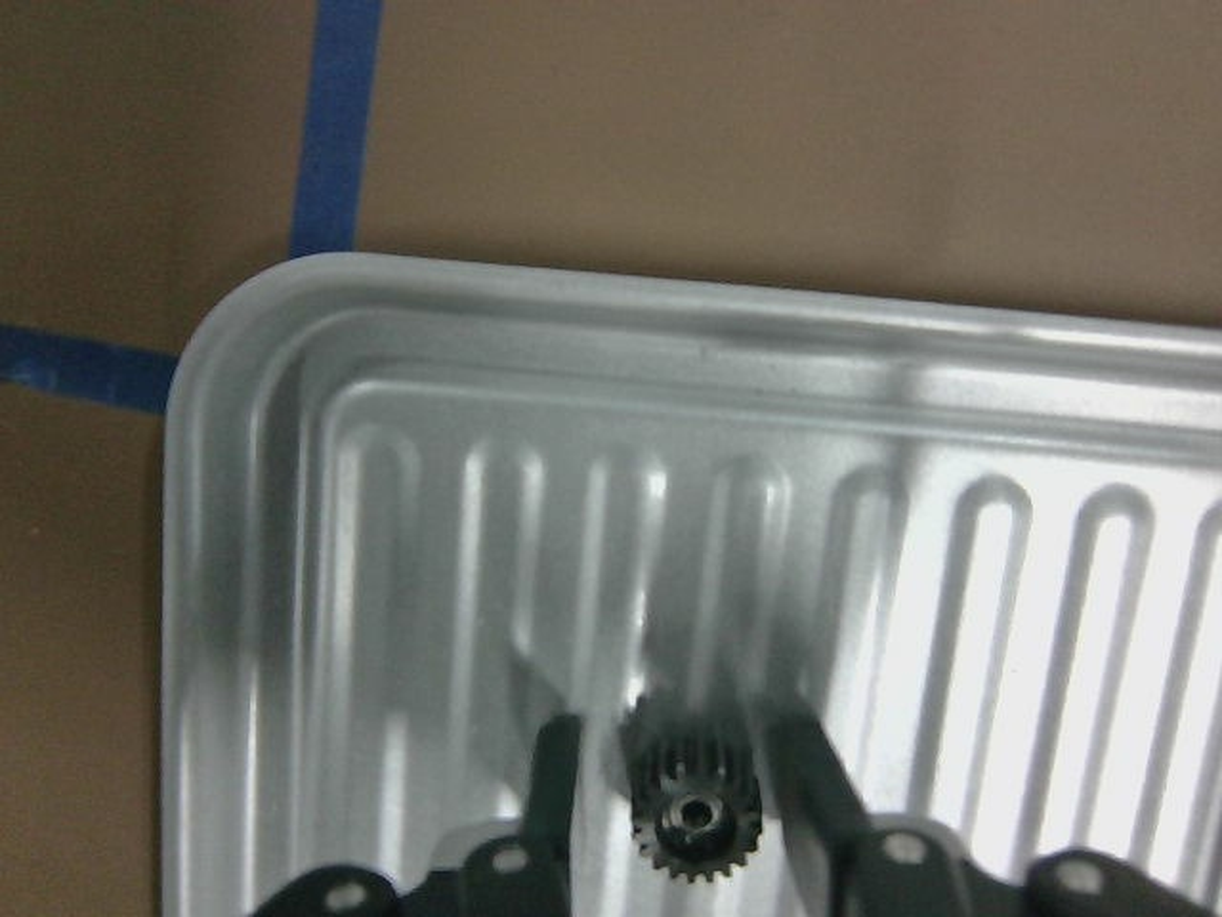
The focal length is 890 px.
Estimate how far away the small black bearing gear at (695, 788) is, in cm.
14.4
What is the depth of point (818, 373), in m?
0.14
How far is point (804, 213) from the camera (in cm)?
14.1
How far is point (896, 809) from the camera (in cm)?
15.4
